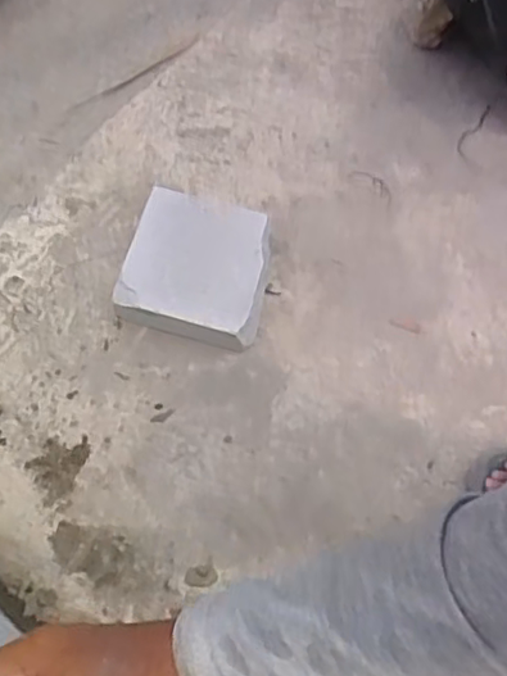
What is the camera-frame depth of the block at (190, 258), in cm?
109.5
